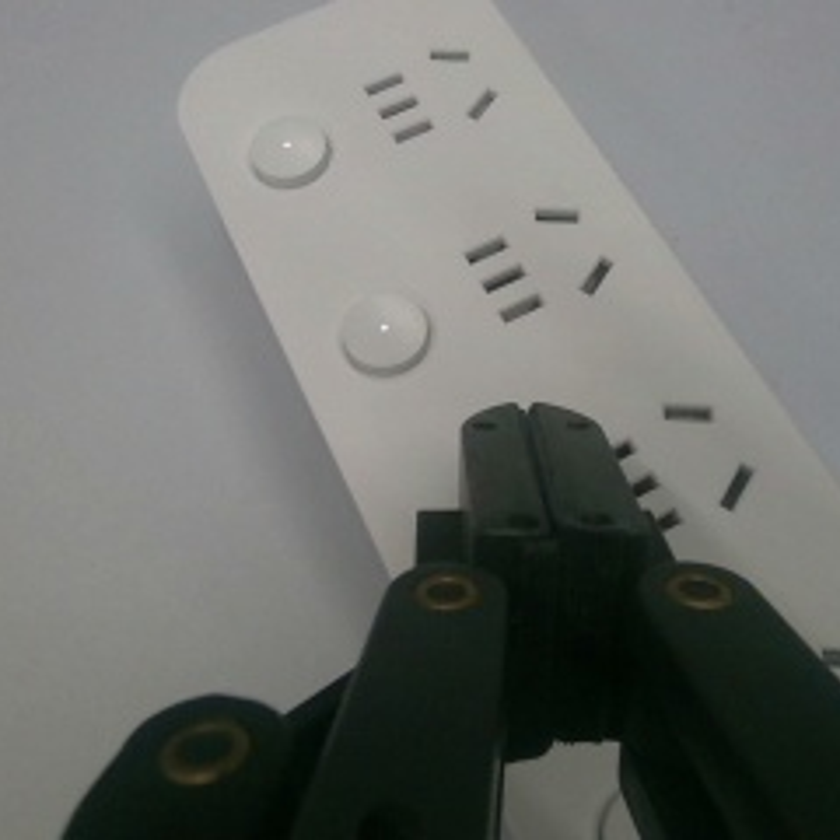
For my lab report, what is the width of the round white button at (288, 148)?
A) 1.1 in
B) 0.5 in
-> B
What depth does the camera see the power strip at (470, 278) at?
A) 5.0 in
B) 8.3 in
-> A
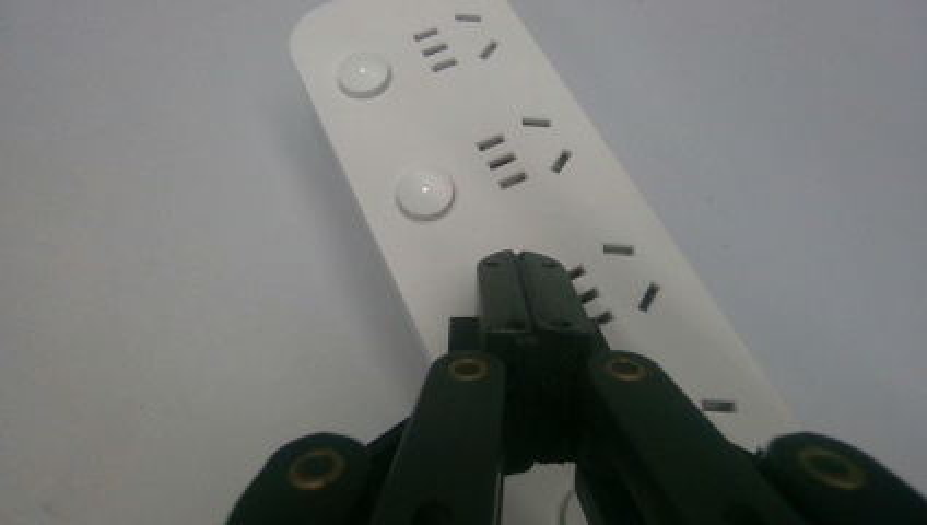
What depth does the camera see the power strip at (484, 171) at?
A) 4.8 in
B) 10.5 in
-> A
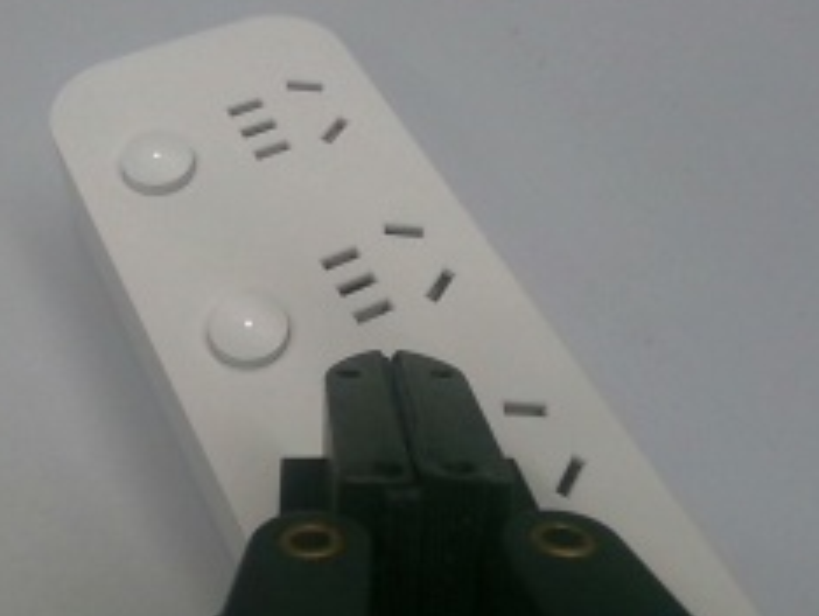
What depth does the camera see the round white button at (159, 162) at?
A) 2.8 in
B) 5.8 in
-> B
